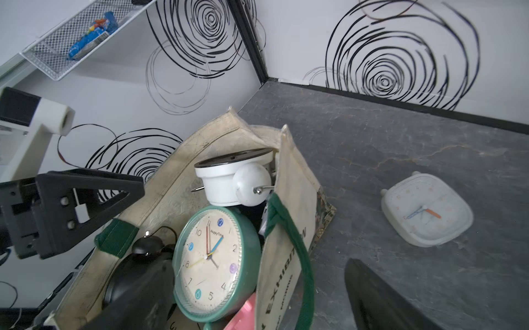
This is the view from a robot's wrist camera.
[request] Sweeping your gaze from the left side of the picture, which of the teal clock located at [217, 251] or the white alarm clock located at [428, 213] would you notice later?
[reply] The white alarm clock.
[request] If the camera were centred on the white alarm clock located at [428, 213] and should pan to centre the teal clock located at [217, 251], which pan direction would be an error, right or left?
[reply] Right.
